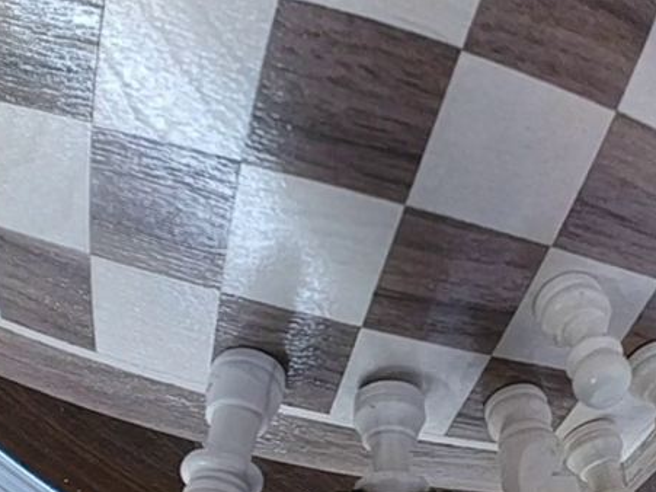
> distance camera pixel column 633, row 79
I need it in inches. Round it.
Estimated at 3in.
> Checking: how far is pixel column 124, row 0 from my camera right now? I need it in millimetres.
About 73mm.
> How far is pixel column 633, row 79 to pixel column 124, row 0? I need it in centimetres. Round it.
My estimate is 9cm.
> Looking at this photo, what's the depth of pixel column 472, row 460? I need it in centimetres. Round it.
Depth: 13cm.
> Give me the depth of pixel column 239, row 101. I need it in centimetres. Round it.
8cm from the camera.
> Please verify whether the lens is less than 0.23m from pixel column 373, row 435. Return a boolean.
True
